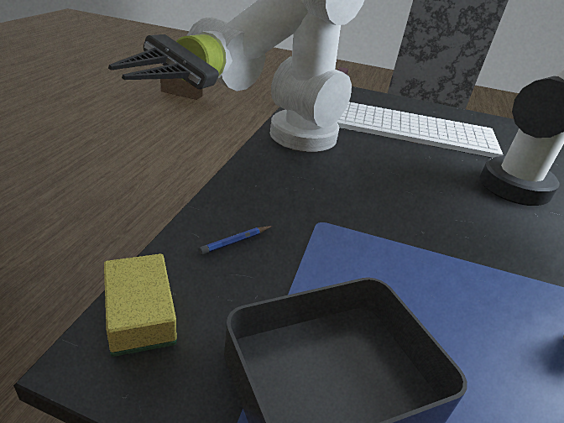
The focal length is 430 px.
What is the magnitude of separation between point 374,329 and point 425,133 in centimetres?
55.5

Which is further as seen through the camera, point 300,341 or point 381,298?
point 381,298

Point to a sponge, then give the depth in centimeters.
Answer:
(138, 305), 40.8 centimeters

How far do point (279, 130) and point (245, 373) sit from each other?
0.530 m

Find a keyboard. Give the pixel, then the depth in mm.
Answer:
[420, 129], 914 mm

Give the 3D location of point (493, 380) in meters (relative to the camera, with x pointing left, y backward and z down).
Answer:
(-0.209, -0.442, 0.168)

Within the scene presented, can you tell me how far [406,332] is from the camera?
17.43 inches

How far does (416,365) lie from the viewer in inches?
17.16

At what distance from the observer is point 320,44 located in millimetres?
710

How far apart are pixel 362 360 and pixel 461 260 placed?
24.0 centimetres

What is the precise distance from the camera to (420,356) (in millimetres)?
429

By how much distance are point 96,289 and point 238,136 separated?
5.145 feet

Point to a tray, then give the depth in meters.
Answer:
(339,359), 0.432 meters

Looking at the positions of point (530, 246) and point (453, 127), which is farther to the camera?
point (453, 127)

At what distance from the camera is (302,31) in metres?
0.705

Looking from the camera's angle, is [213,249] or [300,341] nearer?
[300,341]

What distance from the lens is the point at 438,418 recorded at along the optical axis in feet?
1.228

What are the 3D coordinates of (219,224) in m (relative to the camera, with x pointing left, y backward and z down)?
(0.088, -0.593, 0.018)

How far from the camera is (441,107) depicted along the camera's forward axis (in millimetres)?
1088

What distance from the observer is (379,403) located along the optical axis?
39.9 cm
